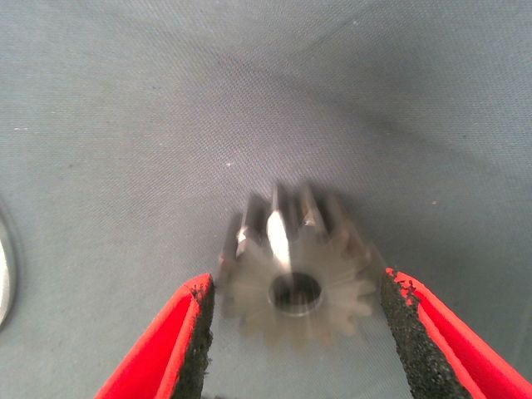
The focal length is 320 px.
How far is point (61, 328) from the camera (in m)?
0.14
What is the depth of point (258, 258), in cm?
8.6
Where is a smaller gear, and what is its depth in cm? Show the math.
Location: (296, 263)
Opposite edges: (222, 256), (373, 277)
Apparent span = sqrt((373 - 222)^2 + (277 - 256)^2) = 152 px
Real span: about 4.2 cm
Depth = focal length * real span / apparent span = 320 * 4.2 / 152 = 8.8 cm
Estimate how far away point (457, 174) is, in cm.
11.7
